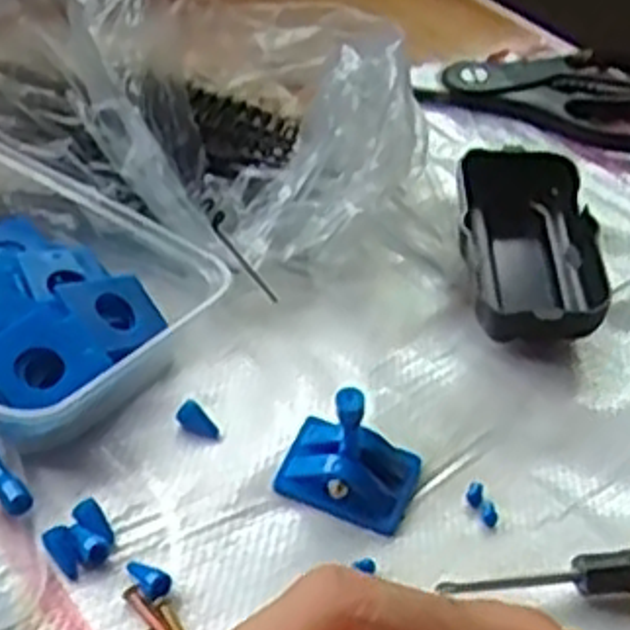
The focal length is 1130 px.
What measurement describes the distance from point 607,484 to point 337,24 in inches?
9.57

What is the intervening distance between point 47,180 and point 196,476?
0.15m

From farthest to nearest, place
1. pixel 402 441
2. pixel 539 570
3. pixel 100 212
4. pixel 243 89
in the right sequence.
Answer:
1. pixel 243 89
2. pixel 100 212
3. pixel 402 441
4. pixel 539 570

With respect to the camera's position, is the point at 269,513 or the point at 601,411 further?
the point at 601,411

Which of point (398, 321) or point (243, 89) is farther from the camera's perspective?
point (243, 89)

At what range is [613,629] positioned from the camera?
1.179ft

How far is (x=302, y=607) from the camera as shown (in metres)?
0.21

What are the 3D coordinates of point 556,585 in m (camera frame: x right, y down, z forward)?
(0.077, 0.086, 0.361)

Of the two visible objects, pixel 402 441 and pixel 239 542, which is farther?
pixel 402 441

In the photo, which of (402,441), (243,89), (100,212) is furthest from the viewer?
(243,89)

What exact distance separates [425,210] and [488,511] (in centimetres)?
16.1

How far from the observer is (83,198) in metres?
0.46

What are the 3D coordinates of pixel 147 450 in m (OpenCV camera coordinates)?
(-0.061, 0.049, 0.404)

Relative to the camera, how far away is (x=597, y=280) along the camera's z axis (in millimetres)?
457

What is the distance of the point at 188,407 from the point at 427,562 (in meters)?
0.10

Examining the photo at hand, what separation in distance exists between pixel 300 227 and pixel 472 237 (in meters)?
0.09

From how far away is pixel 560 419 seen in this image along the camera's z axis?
17.05 inches

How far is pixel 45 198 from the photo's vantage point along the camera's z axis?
1.551 feet

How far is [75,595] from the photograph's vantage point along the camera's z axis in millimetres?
353

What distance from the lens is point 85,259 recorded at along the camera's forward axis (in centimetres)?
46.6

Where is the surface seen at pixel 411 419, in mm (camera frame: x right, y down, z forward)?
(36, 39, 418)

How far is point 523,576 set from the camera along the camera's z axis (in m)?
0.36

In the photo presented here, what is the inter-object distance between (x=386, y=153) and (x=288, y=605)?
0.29 metres
